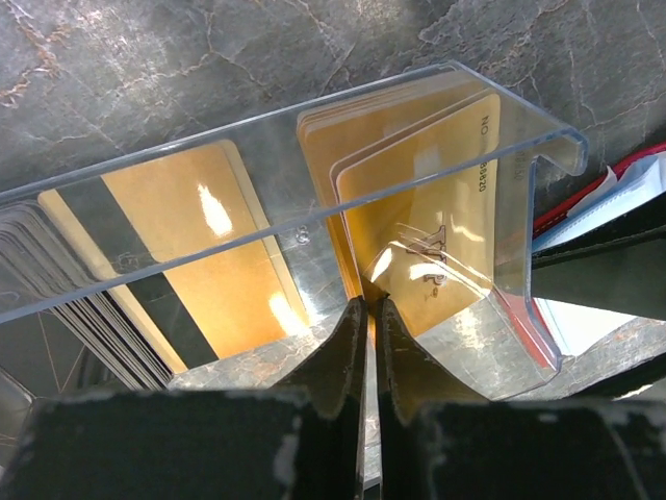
[INFO] the gold card @ (421,231) lateral side: Right.
